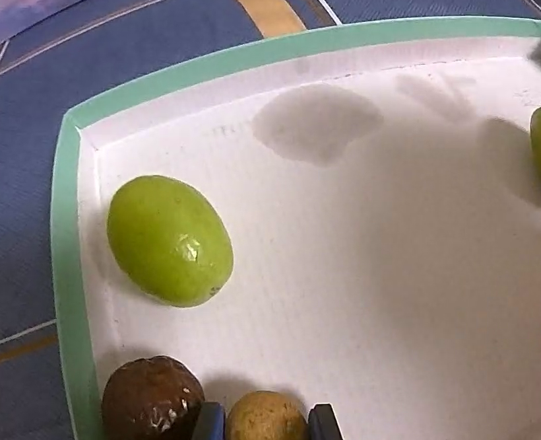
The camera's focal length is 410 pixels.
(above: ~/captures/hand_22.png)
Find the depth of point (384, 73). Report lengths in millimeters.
206 millimeters.
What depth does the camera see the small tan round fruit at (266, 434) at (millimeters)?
It's about 99 millimeters away.
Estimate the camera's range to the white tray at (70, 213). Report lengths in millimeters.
Maybe 155 millimeters.
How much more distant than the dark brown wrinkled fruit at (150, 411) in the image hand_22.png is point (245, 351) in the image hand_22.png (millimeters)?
Around 35 millimeters, I think.
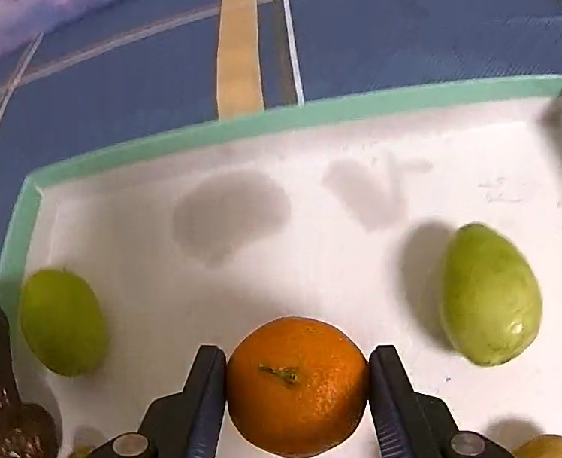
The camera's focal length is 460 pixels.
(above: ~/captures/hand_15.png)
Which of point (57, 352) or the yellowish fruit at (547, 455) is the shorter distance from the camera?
The yellowish fruit at (547, 455) is closer to the camera.
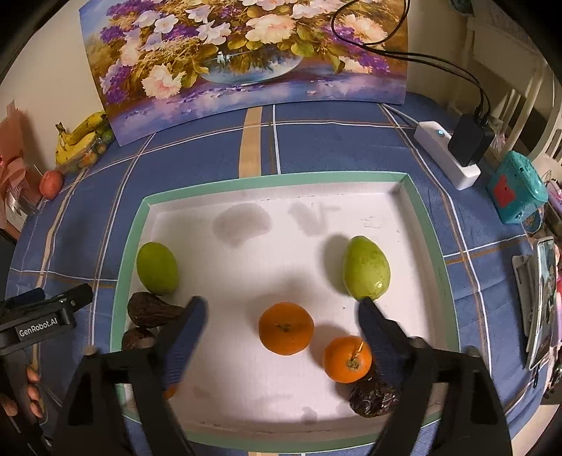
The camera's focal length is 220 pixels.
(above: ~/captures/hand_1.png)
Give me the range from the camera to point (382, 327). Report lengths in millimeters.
About 75 millimeters from the camera.
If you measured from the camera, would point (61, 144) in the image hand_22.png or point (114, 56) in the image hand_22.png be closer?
Going with point (61, 144) in the image hand_22.png.
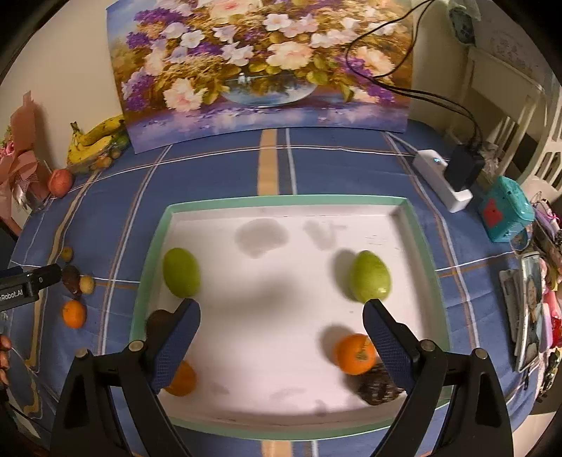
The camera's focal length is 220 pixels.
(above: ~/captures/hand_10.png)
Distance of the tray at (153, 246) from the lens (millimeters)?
I'd estimate 210 millimeters.
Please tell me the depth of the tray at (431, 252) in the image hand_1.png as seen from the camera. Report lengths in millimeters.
The depth is 160 millimeters.
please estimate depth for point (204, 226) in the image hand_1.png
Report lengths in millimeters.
216 millimeters or so.
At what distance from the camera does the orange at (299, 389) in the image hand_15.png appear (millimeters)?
Its depth is about 106 millimeters.
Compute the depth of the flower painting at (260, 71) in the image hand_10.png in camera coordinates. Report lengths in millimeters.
Roughly 288 millimeters.
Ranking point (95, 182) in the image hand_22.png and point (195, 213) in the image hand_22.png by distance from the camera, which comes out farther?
I'd go with point (95, 182) in the image hand_22.png.
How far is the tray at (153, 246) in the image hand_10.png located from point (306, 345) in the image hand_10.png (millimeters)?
Looks like 189 millimeters.
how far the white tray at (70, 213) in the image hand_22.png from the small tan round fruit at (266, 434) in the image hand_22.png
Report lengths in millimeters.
Roughly 118 millimeters in a straight line.
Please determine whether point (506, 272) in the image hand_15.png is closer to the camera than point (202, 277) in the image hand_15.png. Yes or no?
yes
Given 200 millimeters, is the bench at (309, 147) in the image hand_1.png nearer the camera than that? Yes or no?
no
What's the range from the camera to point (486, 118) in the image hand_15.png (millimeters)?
205 millimeters.
